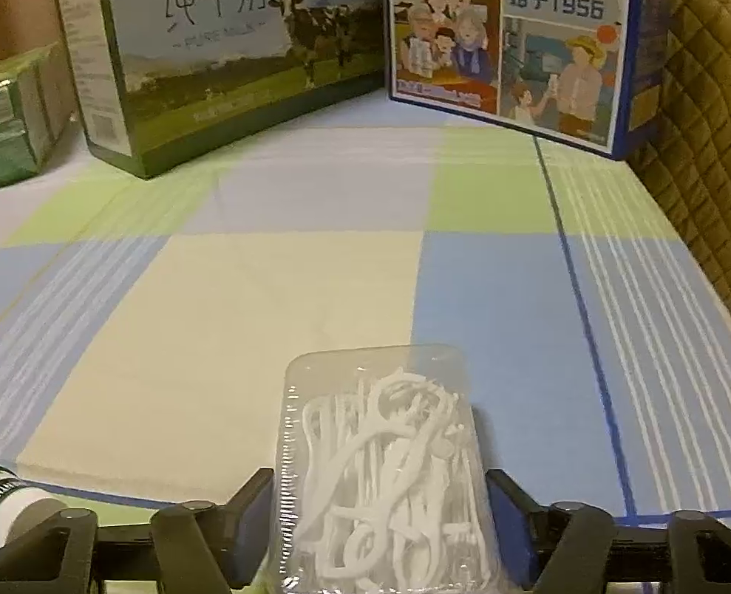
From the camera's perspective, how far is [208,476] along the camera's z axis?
17.5 centimetres

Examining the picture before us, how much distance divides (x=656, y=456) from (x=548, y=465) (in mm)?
41

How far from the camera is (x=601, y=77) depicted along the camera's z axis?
349 millimetres

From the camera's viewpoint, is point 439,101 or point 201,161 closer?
point 201,161

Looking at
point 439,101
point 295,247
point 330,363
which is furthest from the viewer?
point 439,101

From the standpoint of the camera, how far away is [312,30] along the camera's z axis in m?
0.443

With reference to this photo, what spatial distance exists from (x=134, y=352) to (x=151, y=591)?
126mm

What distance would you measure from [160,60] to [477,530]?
0.372 meters

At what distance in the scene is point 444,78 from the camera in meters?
0.444

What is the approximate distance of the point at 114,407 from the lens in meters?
0.203

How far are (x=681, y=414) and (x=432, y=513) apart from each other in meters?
0.123

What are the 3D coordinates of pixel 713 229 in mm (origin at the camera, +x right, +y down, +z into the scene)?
(359, -78, 491)

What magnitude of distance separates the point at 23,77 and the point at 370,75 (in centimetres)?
33.1

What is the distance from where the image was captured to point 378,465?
130 mm

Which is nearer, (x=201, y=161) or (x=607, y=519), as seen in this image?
(x=607, y=519)

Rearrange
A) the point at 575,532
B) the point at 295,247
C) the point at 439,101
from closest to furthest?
1. the point at 575,532
2. the point at 295,247
3. the point at 439,101

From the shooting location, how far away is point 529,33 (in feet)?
1.212

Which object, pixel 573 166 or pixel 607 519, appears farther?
pixel 573 166

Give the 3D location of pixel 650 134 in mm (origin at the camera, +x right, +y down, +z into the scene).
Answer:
(240, -144, 413)

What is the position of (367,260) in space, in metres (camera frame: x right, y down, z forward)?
(0.001, -0.018, 0.277)

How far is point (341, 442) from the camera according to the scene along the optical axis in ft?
0.450

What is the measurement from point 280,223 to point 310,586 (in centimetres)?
23.5

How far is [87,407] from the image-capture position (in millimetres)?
203
